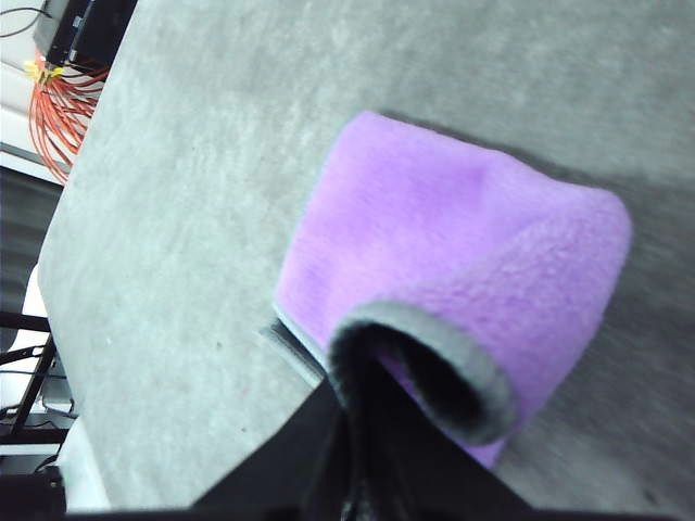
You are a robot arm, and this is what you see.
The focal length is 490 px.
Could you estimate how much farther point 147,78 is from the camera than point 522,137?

Estimated 34 cm.

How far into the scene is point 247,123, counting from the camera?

Its depth is about 35 cm.

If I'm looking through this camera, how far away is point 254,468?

Looks like 8 cm.

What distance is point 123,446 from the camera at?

Roughly 35 cm.

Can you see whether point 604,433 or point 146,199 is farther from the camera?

My answer is point 146,199.

